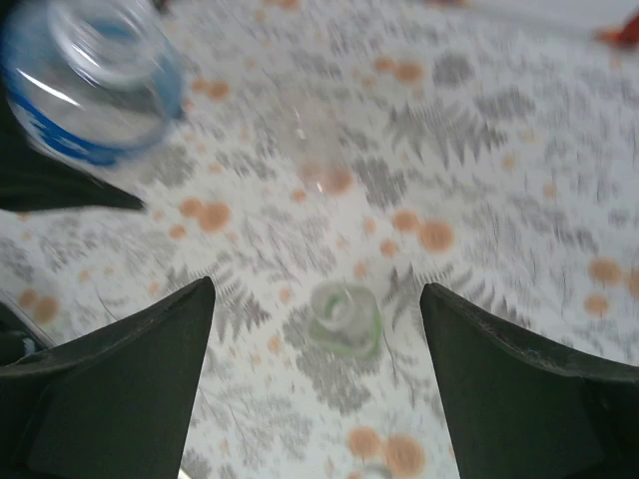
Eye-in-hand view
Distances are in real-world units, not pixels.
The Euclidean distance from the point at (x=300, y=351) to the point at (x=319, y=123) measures 313 millimeters.
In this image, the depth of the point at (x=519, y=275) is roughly 428 millimeters.
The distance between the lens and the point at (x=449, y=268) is 446 millimeters.
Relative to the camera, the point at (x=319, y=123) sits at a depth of 557 millimeters.
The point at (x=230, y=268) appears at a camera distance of 502 millimeters.
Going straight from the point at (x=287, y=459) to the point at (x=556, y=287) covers 338 millimeters.
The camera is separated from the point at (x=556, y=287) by 415 millimeters.
